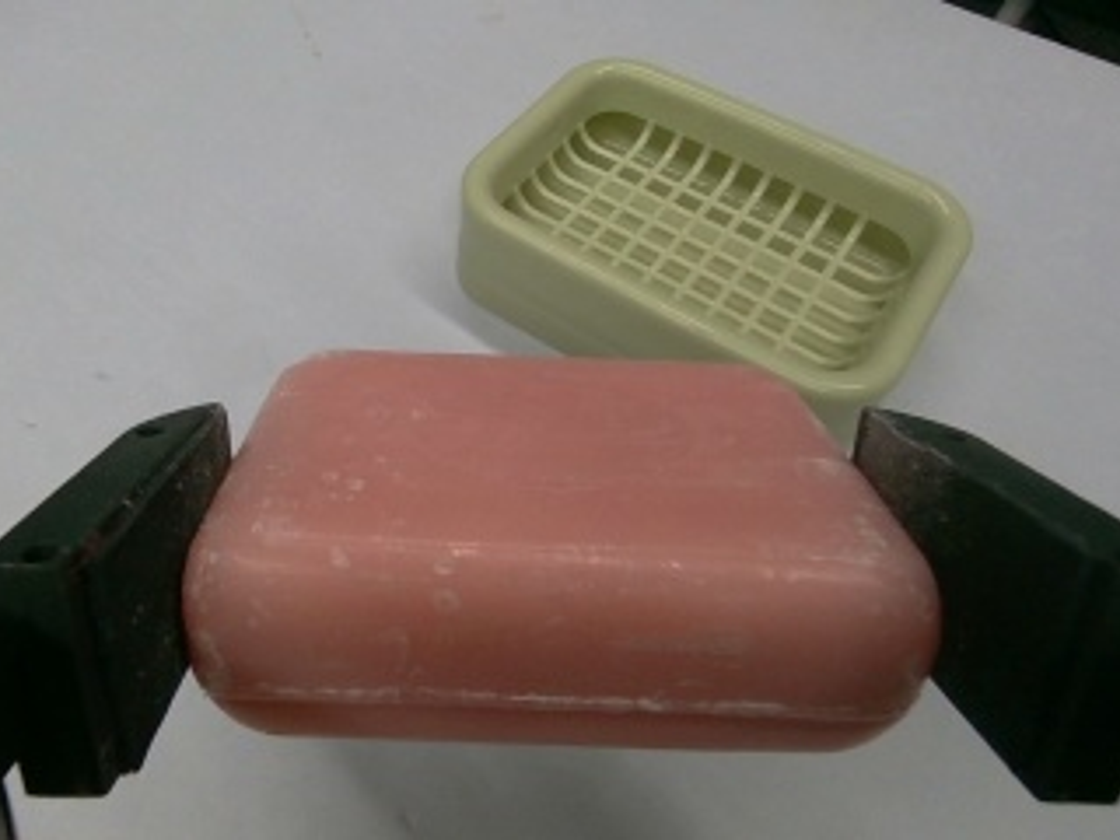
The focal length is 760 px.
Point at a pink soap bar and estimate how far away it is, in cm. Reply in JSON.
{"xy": [533, 551], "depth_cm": 7.2}
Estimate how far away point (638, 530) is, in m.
0.075
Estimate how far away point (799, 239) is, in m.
0.216
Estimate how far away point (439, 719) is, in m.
0.074
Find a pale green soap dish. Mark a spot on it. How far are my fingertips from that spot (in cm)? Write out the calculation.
Where the fingertips would meet: at (534, 464), depth ~ 11.2 cm
Pale green soap dish: at (684, 232), depth ~ 22.0 cm
Forward = object depth - fingertip depth = 22.0 - 11.2 = 10.8 cm
Right of the fingertips ~ 5.2 cm
Down from the fingertips ~ -6.1 cm
Distance = sqrt(forward**2 + right**2 + down**2) = sqrt(10.8**2 + 5.2**2 + (-6.1)**2) = 13.4 cm
